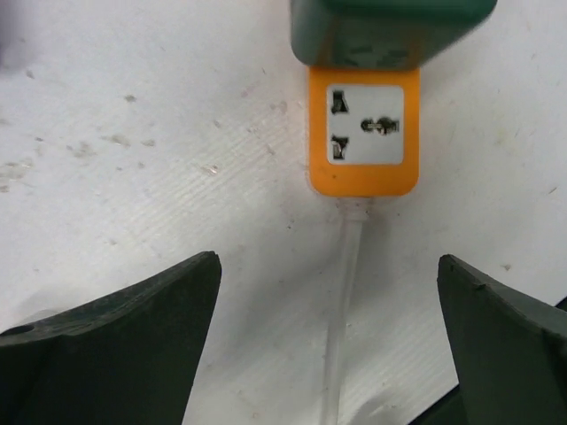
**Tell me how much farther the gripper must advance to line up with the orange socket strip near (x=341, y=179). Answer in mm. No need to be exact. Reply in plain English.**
Estimated 37 millimeters.

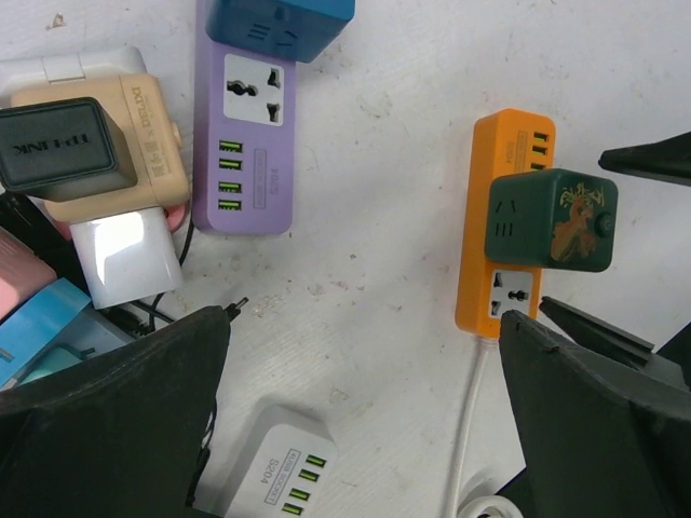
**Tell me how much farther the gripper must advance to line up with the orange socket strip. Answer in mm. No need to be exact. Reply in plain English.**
Estimated 191 millimeters.

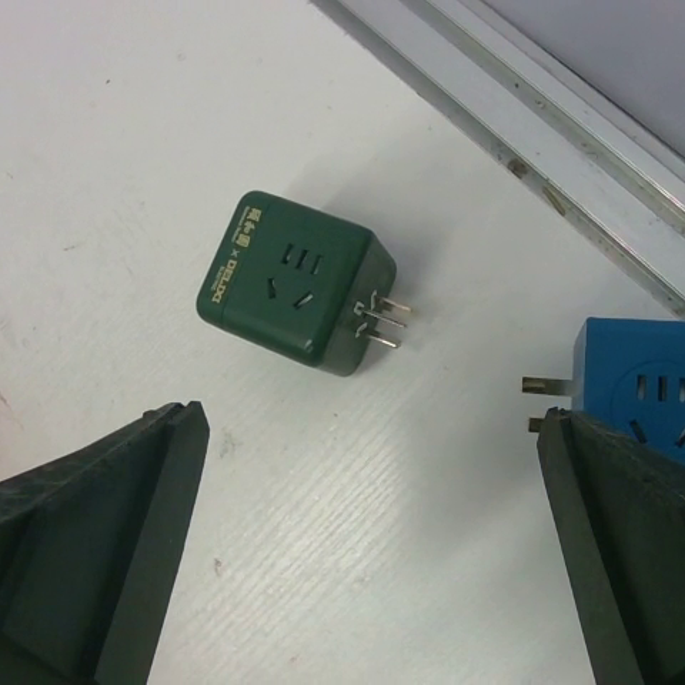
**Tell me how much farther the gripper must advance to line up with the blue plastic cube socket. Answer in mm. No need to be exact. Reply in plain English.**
Estimated 35 millimeters.

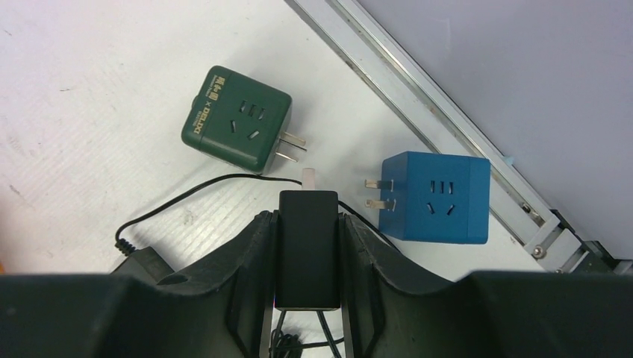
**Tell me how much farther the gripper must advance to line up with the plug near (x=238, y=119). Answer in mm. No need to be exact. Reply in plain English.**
Estimated 78 millimeters.

